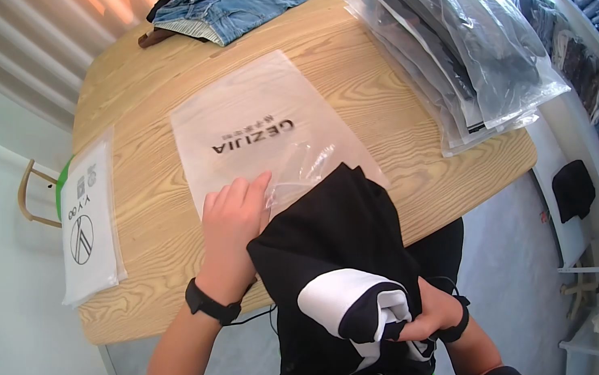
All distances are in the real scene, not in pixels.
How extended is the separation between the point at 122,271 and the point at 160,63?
584 millimetres

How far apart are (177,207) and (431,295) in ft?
1.431

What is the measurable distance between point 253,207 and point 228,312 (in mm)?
126

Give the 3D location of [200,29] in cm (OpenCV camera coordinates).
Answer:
(-28.1, -47.2, 58.4)

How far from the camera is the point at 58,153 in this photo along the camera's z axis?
3.383ft

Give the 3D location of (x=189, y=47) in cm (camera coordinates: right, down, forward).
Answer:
(-31.1, -41.5, 59.0)

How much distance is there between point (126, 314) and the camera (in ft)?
1.235

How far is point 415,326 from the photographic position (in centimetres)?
21.6

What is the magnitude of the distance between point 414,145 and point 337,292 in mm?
332

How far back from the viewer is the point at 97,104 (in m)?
0.605

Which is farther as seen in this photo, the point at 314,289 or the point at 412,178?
the point at 412,178

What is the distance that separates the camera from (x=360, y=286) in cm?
15.7

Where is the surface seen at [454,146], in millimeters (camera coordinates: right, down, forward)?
(265, -74, 361)

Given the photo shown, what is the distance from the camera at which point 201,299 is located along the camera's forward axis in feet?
0.772

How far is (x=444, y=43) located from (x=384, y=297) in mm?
393

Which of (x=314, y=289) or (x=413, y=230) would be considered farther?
(x=413, y=230)

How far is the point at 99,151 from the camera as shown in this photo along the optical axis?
524mm

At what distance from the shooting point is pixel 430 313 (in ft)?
0.742

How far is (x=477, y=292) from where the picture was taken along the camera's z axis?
0.881 m

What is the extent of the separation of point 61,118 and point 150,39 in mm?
1109
